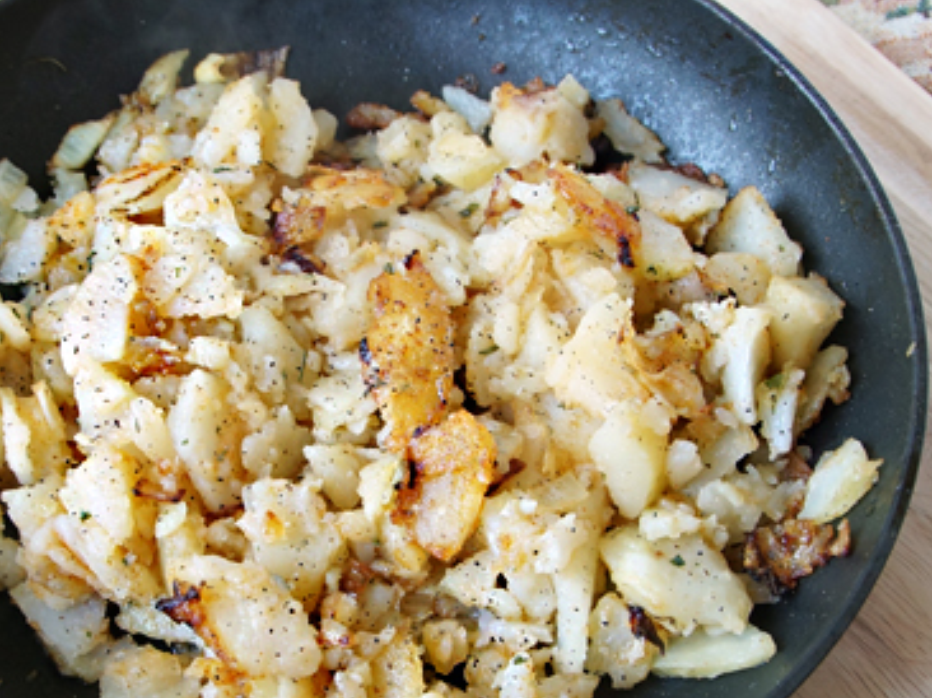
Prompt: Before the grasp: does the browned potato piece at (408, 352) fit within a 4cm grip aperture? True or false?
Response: True

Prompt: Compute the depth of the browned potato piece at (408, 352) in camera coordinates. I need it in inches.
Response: Roughly 16.4in.

